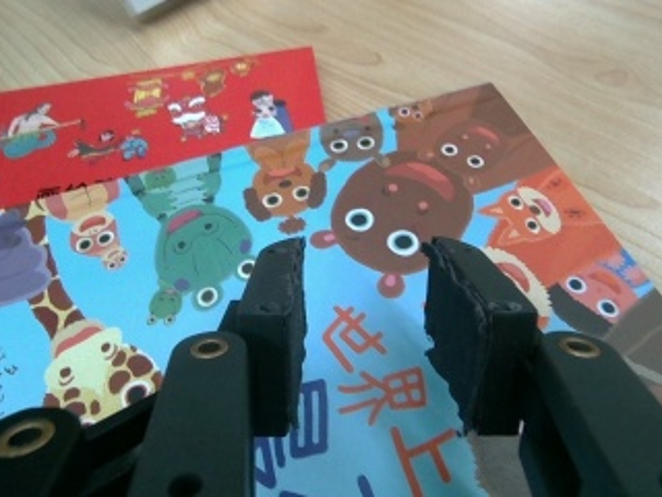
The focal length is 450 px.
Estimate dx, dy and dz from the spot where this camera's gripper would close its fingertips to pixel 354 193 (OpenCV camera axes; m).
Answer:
(-0.001, -0.025, 0.037)

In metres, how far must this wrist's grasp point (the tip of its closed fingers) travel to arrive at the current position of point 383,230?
0.032

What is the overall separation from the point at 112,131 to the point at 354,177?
0.111 m

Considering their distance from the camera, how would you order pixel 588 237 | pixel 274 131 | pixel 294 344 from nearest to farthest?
pixel 294 344, pixel 588 237, pixel 274 131

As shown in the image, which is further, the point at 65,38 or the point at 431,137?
the point at 65,38

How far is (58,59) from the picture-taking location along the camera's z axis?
244mm

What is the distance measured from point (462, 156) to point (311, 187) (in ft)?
0.175

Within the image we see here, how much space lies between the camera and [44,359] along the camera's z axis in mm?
125

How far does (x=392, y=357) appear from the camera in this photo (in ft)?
0.389

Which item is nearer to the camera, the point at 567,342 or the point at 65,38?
the point at 567,342

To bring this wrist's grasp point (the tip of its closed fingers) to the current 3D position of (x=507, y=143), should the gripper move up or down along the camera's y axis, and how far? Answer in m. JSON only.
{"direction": "up", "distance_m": 0.043}

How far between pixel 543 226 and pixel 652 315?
37 millimetres

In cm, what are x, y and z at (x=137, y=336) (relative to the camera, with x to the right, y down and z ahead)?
(-5.5, 2.5, 12.7)

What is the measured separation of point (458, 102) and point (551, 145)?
0.150 ft

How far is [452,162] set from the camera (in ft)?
0.506

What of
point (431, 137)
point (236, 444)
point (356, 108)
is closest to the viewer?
point (236, 444)

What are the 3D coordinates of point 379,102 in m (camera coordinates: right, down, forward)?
(0.022, -0.066, 0.205)

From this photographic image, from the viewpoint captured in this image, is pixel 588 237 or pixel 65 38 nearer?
pixel 588 237

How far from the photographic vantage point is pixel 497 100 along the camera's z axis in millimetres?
169

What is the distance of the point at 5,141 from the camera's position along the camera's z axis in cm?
19.3

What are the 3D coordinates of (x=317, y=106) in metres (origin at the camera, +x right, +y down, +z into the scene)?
(-0.006, -0.060, 0.190)

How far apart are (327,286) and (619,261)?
0.085m

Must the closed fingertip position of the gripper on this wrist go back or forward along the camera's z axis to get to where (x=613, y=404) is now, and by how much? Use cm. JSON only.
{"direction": "back", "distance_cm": 5.9}

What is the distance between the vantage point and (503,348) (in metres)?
0.068

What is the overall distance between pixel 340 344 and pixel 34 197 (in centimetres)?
13.6

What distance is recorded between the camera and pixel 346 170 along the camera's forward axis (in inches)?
6.11

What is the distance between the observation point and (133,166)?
0.178m
